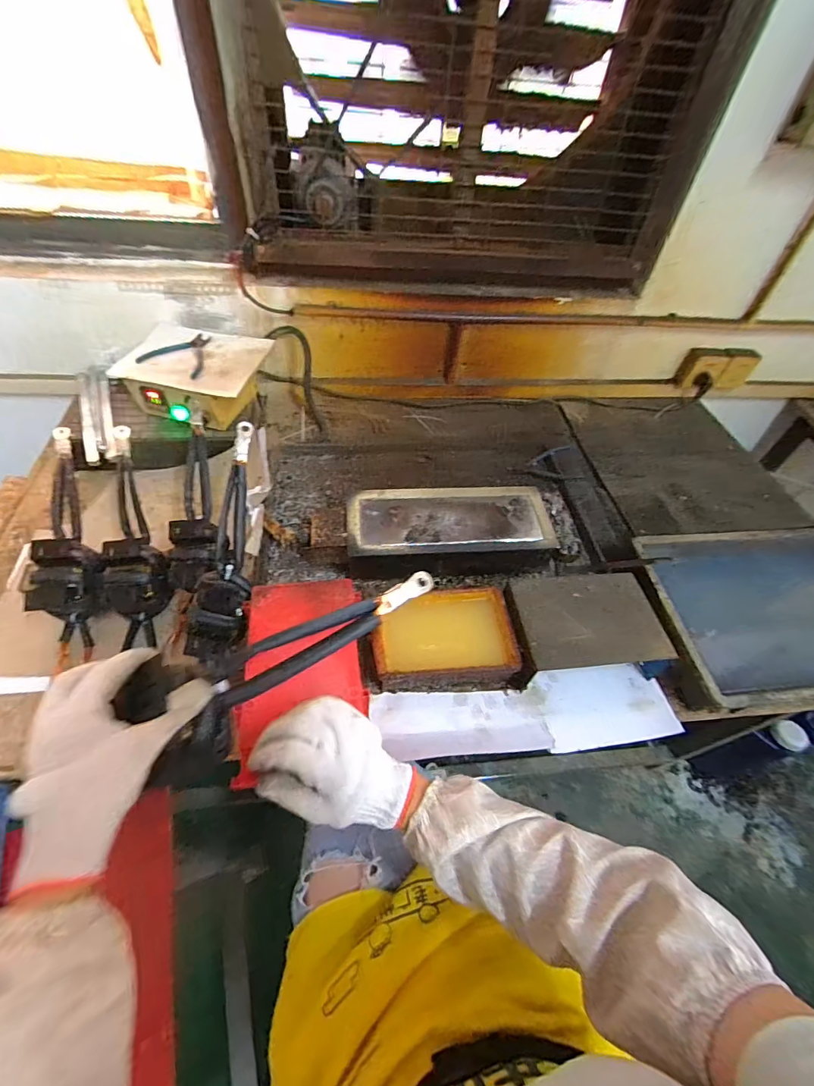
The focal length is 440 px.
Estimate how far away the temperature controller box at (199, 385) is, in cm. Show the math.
Edges: (112, 364), (255, 400)
True span ~ 30.1 cm
Span in the image = sqrt((255 - 112)**2 + (400 - 364)**2) = 147 px
Depth = focal length * true span / span in the image = 440 * 30.1 / 147 = 90.1 cm
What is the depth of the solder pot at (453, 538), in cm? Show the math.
Edges: (346, 537), (554, 526)
True span ~ 35.8 cm
Span in the image = sqrt((554 - 346)**2 + (537 - 526)**2) = 208 px
Depth = focal length * true span / span in the image = 440 * 35.8 / 208 = 75.7 cm
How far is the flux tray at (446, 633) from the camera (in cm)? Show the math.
Edges: (371, 639), (516, 636)
True span ~ 21.4 cm
Span in the image = sqrt((516 - 371)**2 + (639 - 636)**2) = 145 px
Depth = focal length * true span / span in the image = 440 * 21.4 / 145 = 64.9 cm
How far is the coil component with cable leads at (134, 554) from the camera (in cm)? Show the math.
Edges: (113, 434), (156, 647)
True span ~ 34.4 cm
Span in the image = sqrt((156 - 113)**2 + (647 - 434)**2) = 217 px
Depth = focal length * true span / span in the image = 440 * 34.4 / 217 = 69.8 cm
